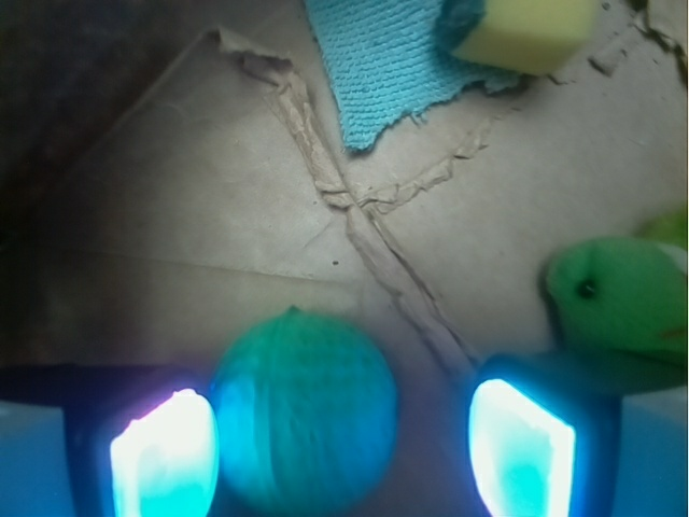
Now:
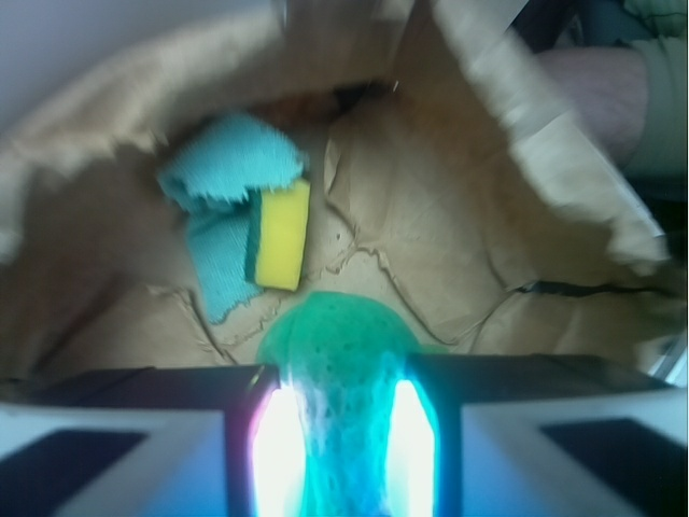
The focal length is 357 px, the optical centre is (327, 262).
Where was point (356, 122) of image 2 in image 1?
out of view
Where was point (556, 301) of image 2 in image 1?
out of view
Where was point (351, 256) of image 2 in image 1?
[635, 46]
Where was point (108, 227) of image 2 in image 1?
out of view
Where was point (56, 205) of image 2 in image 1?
out of view
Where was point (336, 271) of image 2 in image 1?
[610, 69]
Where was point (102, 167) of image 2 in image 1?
out of view
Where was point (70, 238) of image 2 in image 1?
out of view
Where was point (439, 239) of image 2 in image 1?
out of view
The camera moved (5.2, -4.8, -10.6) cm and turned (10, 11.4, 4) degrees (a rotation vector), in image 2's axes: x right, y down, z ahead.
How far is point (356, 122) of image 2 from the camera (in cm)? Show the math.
Match in image 1: out of view, so can't triangulate
Depth by eye ≈ 22.6 cm
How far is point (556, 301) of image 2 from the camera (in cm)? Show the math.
Match in image 1: out of view, so can't triangulate
Depth by eye ≈ 18.0 cm
